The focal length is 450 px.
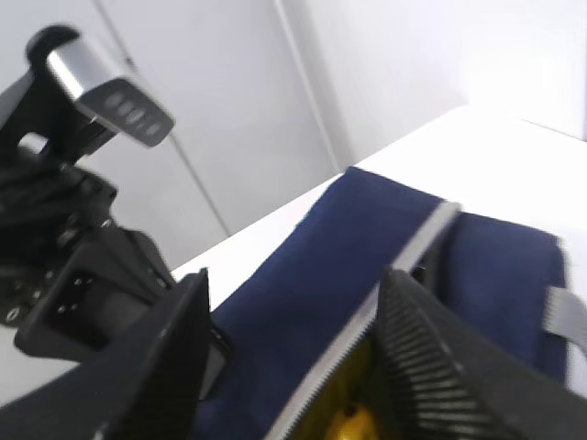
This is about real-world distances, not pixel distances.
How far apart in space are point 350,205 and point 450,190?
15.22 inches

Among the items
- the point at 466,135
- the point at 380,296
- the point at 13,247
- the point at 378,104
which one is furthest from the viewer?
the point at 378,104

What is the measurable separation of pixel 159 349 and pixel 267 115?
1.033m

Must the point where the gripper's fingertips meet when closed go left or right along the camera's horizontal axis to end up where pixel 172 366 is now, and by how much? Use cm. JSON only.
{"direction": "left", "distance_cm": 2.3}

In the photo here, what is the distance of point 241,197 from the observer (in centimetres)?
113.8

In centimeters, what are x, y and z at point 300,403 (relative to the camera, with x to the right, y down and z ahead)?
(0.2, 7.7, 17.3)

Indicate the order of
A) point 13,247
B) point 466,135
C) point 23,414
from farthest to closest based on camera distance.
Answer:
1. point 466,135
2. point 13,247
3. point 23,414

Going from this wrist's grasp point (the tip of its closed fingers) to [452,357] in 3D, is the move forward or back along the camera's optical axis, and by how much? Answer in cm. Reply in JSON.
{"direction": "back", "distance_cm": 4.4}

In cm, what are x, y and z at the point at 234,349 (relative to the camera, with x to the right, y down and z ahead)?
(-2.6, 6.2, 19.0)

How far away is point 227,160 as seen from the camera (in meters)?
1.073

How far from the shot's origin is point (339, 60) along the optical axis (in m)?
0.948

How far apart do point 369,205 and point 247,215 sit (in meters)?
0.978

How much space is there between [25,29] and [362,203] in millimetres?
767

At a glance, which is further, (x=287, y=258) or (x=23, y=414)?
(x=287, y=258)

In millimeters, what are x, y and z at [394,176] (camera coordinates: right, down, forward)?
(137, -37, 623)

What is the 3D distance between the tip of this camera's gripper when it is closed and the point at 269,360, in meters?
0.077

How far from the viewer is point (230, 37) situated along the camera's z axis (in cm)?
96.0

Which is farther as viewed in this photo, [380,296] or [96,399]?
[380,296]

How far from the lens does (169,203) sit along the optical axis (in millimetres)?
1028

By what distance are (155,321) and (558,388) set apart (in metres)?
0.070

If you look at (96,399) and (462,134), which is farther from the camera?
(462,134)

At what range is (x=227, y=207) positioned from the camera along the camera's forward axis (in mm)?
1127

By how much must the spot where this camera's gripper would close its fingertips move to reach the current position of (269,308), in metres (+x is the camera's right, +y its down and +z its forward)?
(-0.010, 0.020, 0.074)

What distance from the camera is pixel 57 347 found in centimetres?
17.3

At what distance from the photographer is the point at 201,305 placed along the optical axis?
0.352 ft

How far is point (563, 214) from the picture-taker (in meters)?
0.461

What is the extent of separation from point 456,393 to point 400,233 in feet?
0.421
